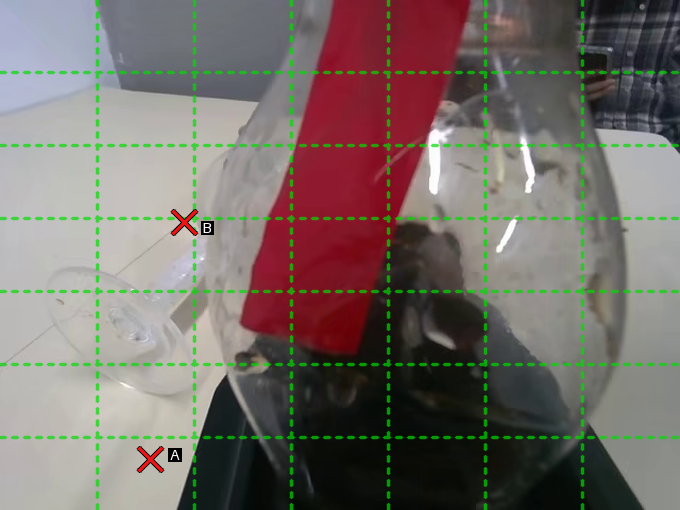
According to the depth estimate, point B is 35.5 centimeters from the camera.
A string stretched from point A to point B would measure 21.4 centimeters.
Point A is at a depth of 18.7 centimeters.
